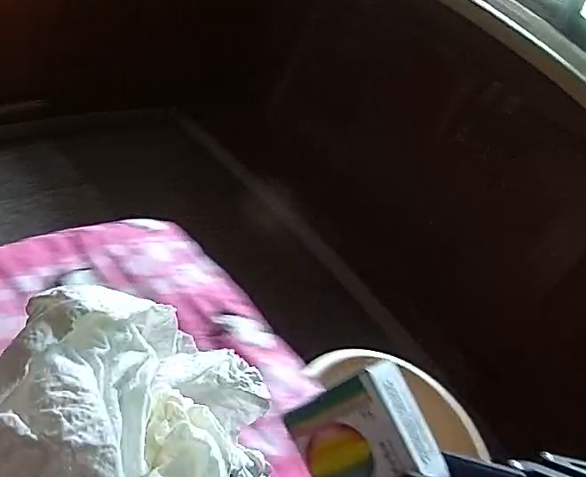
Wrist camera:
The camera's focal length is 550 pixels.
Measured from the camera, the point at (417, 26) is 1.16m away.
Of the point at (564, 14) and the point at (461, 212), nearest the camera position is the point at (461, 212).
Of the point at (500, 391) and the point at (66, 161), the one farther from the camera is the point at (66, 161).
